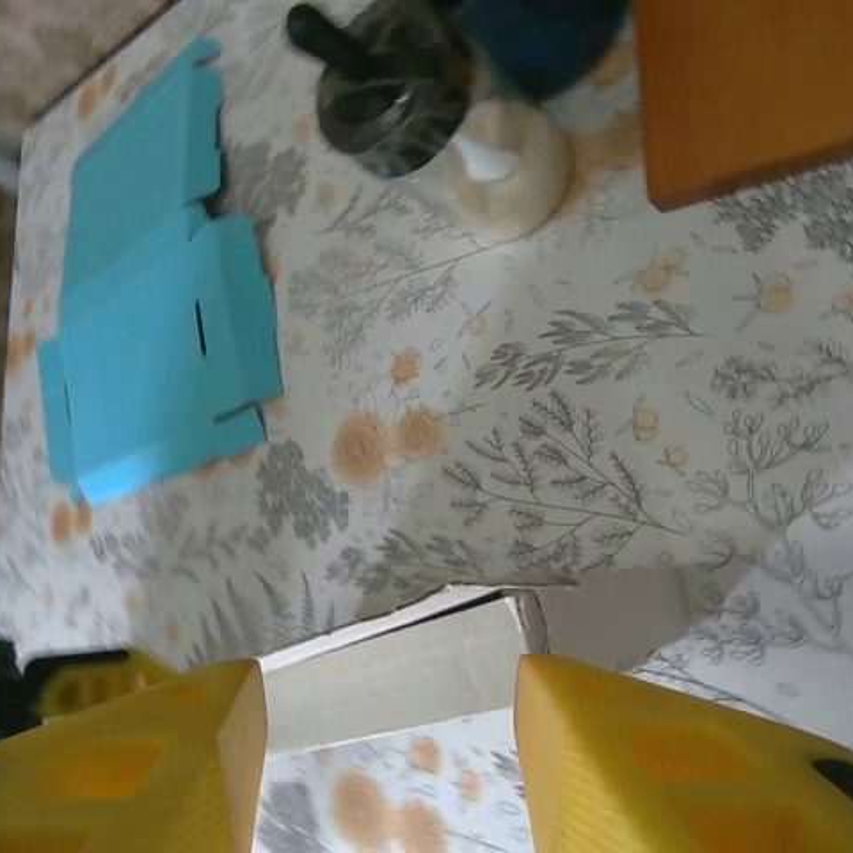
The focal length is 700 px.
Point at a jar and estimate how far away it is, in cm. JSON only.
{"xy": [457, 141], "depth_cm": 26.5}
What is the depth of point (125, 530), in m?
0.547
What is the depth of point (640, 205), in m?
0.302
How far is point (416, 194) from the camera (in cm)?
29.7
